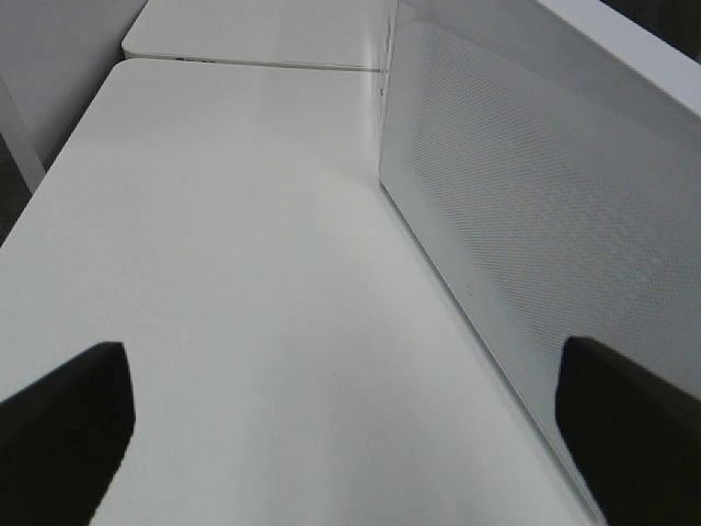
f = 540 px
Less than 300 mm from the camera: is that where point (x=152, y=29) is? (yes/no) no
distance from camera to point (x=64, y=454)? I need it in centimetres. around 9.4 cm
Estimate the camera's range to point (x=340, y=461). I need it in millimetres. around 337 mm
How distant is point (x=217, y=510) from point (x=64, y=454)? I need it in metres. around 0.254 m
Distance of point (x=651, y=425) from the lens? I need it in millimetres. around 90 mm
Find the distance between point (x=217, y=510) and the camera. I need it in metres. around 0.316 m
